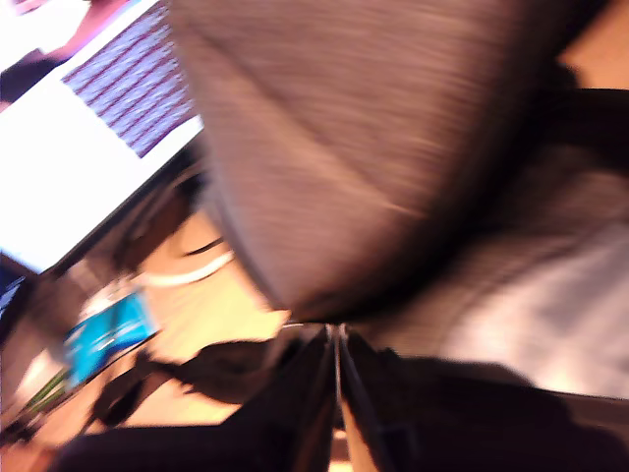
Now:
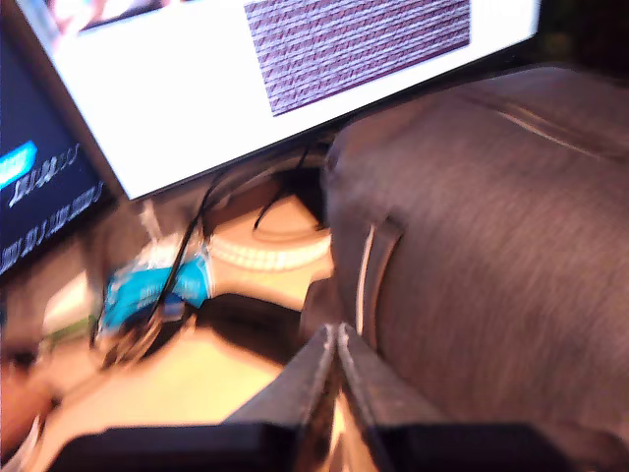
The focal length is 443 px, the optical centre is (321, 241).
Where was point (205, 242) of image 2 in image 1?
[136, 272]
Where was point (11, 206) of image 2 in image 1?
out of view
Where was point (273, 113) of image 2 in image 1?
[139, 155]
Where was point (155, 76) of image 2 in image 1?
[18, 170]
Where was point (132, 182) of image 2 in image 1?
[42, 257]
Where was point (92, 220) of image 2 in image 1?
[23, 301]
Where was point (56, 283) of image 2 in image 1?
[20, 356]
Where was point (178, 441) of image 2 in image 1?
on the gripper
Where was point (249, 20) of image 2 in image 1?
[77, 91]
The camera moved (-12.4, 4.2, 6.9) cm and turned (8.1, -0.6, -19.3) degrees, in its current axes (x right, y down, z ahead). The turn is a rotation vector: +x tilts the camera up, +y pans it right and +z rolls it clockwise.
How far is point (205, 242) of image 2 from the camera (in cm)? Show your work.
Same point in image 1: (136, 272)
Lens distortion: small
Without the rotation = (136, 272) rotated by (-8.1, 0.6, 19.3) degrees = (129, 271)
Shift in x = 129 - 205 = -76 px
Pixels from centre = 129 - 321 = -192 px
Depth = (focal length * move right - pixels from centre * move ahead) / shift = (443 * (-12.4) - (-192) * 6.9) / (-76) = (-5493.2 - (-1324.8)) / (-76) = -4168.4 / (-76) = 54.8 cm
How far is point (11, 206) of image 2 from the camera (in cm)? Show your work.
Same point in image 1: out of view, so can't triangulate
Estimated depth: about 35.2 cm
